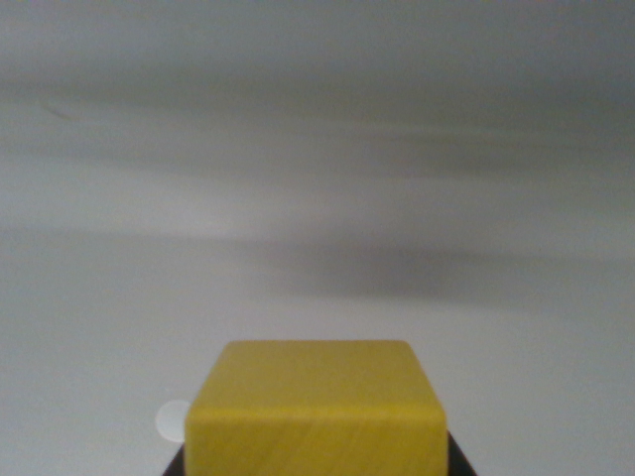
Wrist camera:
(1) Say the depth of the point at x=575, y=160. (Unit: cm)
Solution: 20.4 cm.
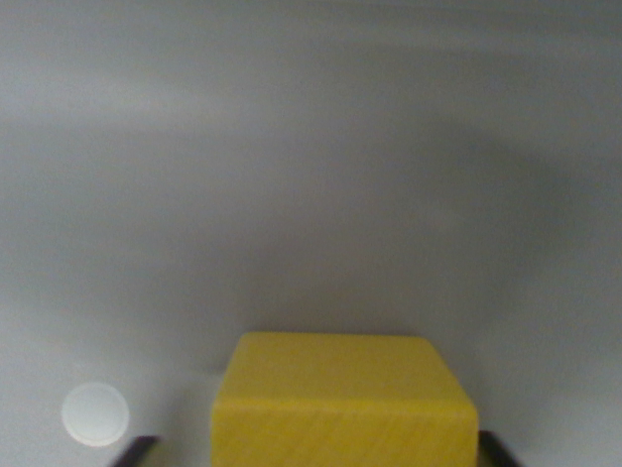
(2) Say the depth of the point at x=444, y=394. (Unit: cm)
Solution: 10.8 cm.
